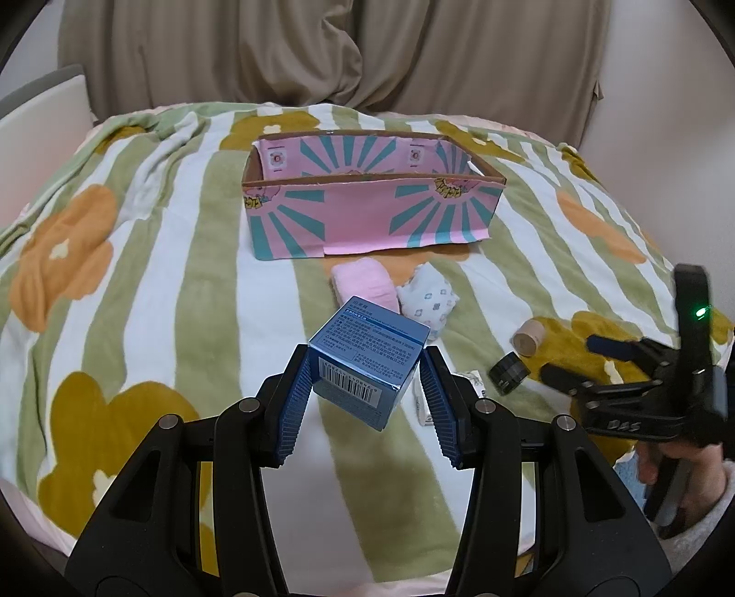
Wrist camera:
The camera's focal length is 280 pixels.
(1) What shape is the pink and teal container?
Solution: It is a rectangular, open-topped box.
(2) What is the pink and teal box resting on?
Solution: The striped, flowered bedding
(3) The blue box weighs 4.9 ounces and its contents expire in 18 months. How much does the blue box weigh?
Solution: 4.9 ounces
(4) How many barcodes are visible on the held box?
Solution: Just one
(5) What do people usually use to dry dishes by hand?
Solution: A tea towel
(6) How far is the green-and-white striped blanket at 151,256 from where the picture was taken in cm? Return JSON.
Solution: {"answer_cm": 31.8}
